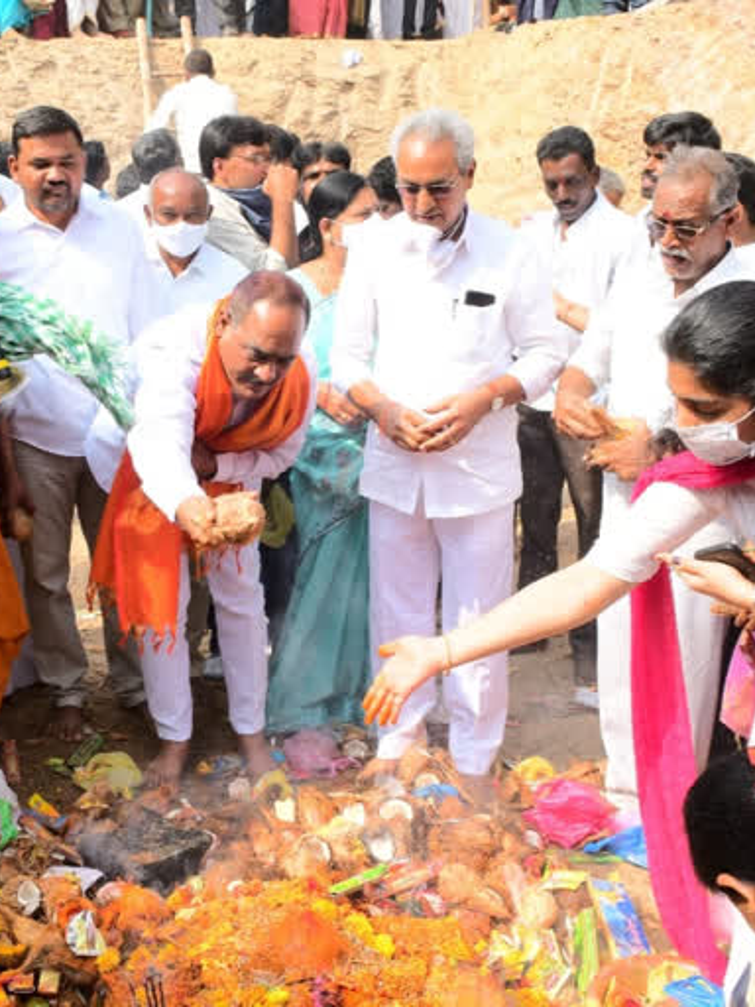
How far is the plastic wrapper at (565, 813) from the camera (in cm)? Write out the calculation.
Edge pixels: (525, 812), (618, 812)
Real size: about 32.6 cm
Size in the image = 618 - 525 = 93 px
Focal length: about 1250 px
Depth = focal length * real size / size in the image = 1250 * 32.6 / 93 = 438.2 cm
